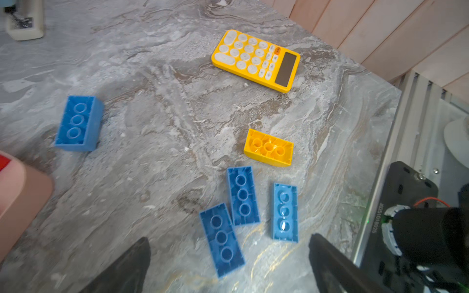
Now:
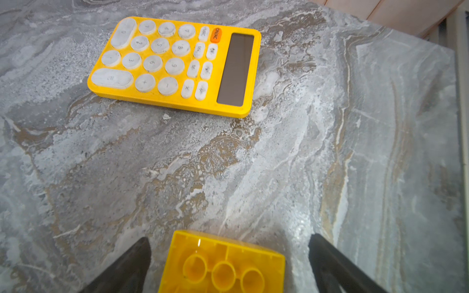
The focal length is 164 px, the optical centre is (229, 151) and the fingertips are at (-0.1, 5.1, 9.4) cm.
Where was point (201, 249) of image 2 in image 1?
[260, 137]
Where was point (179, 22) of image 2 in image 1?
[259, 39]
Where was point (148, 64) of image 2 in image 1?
[242, 56]
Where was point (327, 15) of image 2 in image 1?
[337, 55]
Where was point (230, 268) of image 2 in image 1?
[271, 145]
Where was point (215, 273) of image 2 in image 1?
[265, 145]
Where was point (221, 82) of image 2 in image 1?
[278, 74]
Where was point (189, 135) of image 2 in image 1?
[256, 95]
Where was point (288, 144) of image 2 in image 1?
[303, 112]
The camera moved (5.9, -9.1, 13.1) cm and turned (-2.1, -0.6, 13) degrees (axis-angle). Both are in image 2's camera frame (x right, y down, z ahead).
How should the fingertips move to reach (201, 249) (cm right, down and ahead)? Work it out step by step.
Same point in image 1: (260, 137)
Lens distortion: small
Corrected for the turn = (260, 137) rotated by (2.1, 0.6, -13) degrees = (257, 124)
Shift in y = 124 - 249 = -125 px
Pixels from centre = 124 - 151 = -27 px
Depth = (focal length * move down - pixels from centre * move ahead) / shift = (164 * (-9.1) - (-27) * 13.1) / (-125) = (-1492.4 - (-353.7)) / (-125) = -1138.7 / (-125) = 9.1 cm
Right of the camera ~ -1.6 cm
Down from the camera ~ 5.1 cm
Offset = (right, down, depth) - fingertips = (-1.6, 5.1, 9.1) - (-0.1, 5.1, 9.4) = (-1.5, 0.0, -0.3) cm
Would the fingertips close on that exact spot? yes
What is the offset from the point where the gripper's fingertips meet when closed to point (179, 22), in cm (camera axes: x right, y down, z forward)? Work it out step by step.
Same point in image 1: (259, 39)
Lens distortion: small
Corrected for the turn = (259, 39) rotated by (2.1, 0.6, -13) degrees = (234, 26)
Shift in x = 234 - 179 = 55 px
Pixels from centre = 234 - 229 = 5 px
Depth = (focal length * move right - pixels from centre * move ahead) / shift = (164 * 5.9 - 5 * 13.1) / 55 = (967.6 - 65.5) / 55 = 902.1 / 55 = 16.4 cm
Right of the camera ~ -5.1 cm
Down from the camera ~ -12.0 cm
Offset = (right, down, depth) - fingertips = (-5.1, -12.0, 16.4) - (-0.1, 5.1, 9.4) = (-5.0, -17.1, 7.0) cm
Would the fingertips close on that exact spot? no
